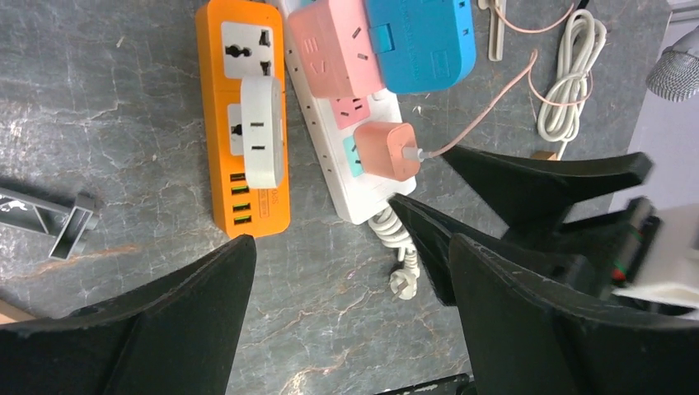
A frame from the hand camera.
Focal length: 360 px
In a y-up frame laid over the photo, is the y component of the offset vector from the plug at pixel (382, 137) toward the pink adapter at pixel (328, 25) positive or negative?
positive

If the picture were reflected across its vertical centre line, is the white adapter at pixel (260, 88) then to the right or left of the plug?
right

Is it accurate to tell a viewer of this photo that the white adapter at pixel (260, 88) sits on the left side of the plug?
yes

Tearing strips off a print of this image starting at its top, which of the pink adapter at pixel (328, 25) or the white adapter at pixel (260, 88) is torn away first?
the pink adapter

